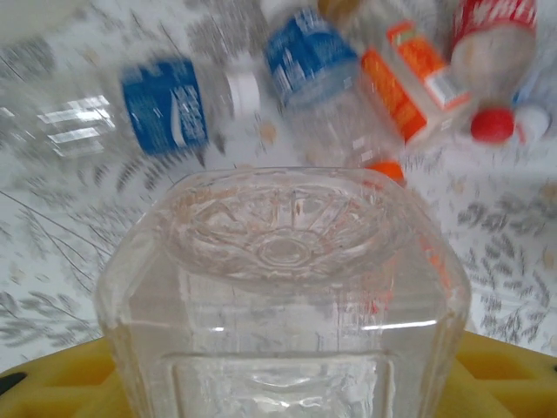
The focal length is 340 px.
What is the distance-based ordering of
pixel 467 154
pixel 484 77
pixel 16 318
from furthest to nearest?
1. pixel 467 154
2. pixel 484 77
3. pixel 16 318

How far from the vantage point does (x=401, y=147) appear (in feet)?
0.895

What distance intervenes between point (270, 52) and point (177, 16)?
106 millimetres

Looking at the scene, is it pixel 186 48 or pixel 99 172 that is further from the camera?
pixel 186 48

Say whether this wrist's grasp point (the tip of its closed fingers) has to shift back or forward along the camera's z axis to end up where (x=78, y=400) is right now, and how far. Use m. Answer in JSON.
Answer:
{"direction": "back", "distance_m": 0.036}

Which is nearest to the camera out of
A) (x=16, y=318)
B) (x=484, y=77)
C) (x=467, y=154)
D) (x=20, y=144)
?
(x=16, y=318)

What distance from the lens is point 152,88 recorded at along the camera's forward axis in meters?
0.211

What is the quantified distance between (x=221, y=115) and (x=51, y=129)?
0.431ft

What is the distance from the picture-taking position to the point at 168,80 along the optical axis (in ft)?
0.699

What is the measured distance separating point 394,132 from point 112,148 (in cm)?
22.2

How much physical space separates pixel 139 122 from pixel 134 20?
0.137m

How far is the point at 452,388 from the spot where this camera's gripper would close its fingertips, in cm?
4.4

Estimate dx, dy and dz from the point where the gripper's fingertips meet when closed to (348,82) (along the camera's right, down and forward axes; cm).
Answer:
(4.5, -12.4, 14.4)

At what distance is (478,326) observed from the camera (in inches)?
10.71

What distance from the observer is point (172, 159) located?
0.880 feet

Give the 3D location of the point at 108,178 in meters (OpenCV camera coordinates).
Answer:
(-0.133, -0.023, 0.259)

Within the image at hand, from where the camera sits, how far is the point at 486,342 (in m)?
0.073

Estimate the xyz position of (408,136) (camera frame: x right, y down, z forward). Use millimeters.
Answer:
(96, -55, 255)

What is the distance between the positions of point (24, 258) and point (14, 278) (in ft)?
0.049

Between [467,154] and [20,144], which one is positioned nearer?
[20,144]

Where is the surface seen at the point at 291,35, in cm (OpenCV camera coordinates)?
(0.7, -12.4, 24.0)

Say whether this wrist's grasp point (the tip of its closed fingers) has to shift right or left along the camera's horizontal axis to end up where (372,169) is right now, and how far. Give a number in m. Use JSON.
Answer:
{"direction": "right", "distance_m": 0.068}

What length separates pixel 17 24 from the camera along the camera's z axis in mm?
257

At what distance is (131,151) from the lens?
0.870 feet

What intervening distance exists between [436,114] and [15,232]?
1.031 ft

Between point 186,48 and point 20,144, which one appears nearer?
point 20,144

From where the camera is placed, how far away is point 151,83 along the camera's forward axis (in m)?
0.211
